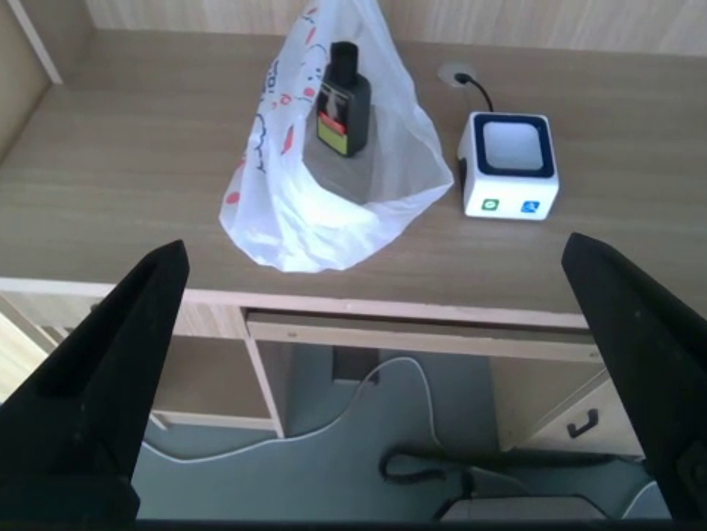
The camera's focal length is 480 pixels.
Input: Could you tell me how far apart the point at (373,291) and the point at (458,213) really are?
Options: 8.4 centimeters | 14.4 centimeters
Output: 14.4 centimeters
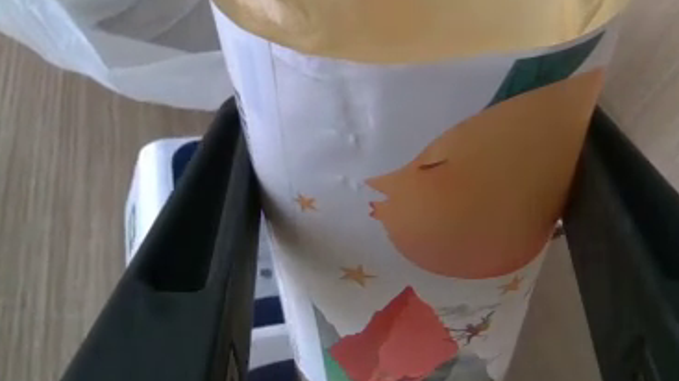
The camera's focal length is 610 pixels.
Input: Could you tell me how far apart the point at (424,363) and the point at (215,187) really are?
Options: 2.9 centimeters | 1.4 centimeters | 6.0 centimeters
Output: 6.0 centimeters
